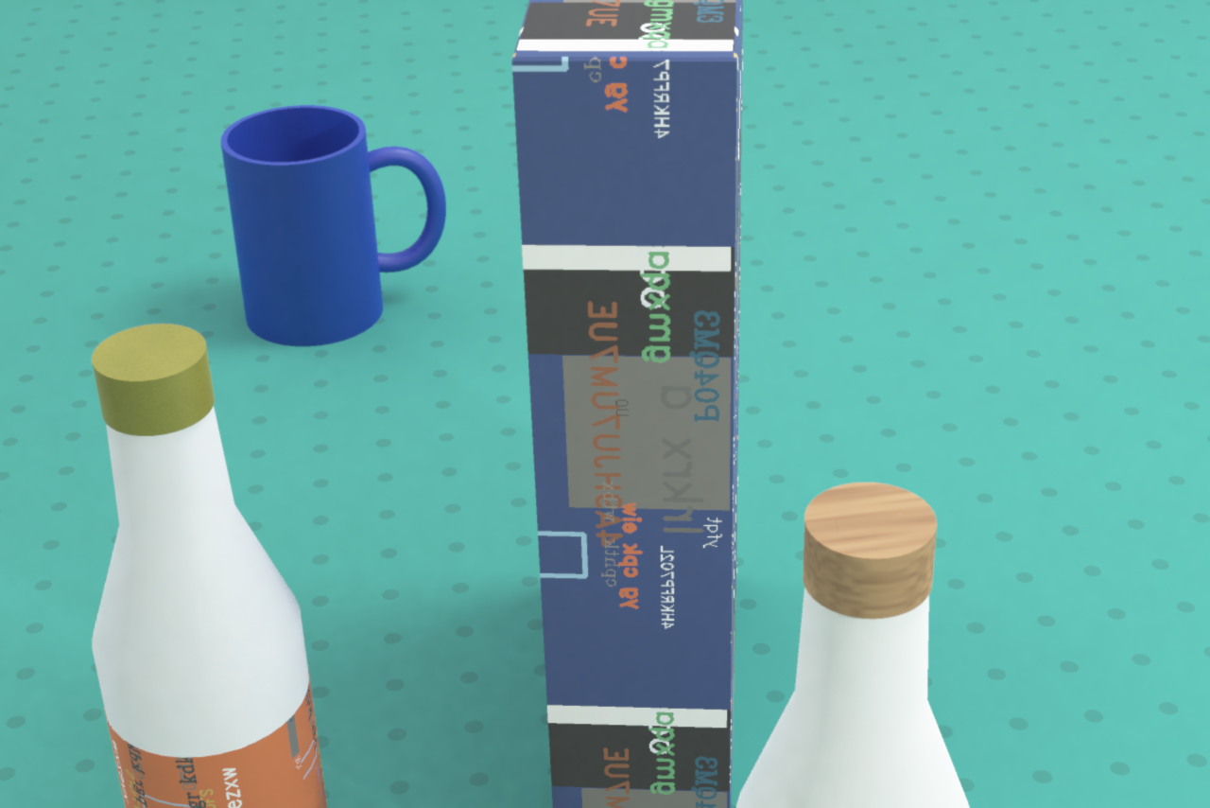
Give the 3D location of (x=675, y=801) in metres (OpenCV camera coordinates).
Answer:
(0.023, 0.128, 0.636)

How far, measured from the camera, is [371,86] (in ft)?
4.137

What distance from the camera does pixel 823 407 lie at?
922 millimetres

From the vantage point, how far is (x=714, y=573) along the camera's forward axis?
1.923 feet

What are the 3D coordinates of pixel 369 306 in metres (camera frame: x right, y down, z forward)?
(-0.119, -0.049, 0.991)

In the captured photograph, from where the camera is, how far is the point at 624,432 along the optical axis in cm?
56.2

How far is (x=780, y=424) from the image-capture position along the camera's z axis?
2.988ft

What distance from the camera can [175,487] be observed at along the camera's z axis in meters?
0.529

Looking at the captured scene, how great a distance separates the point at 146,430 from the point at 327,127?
19.44 inches

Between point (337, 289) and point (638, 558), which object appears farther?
point (337, 289)

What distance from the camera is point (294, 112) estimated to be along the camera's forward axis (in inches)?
38.89

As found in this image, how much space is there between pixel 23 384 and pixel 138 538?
45.1cm

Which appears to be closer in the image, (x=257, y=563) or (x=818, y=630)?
(x=818, y=630)

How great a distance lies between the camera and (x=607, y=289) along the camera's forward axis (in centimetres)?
53.7

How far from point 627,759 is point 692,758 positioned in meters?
0.021

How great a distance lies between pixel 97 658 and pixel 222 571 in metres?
0.049

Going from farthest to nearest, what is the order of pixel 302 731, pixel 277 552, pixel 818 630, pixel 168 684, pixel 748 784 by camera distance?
pixel 277 552, pixel 302 731, pixel 168 684, pixel 748 784, pixel 818 630
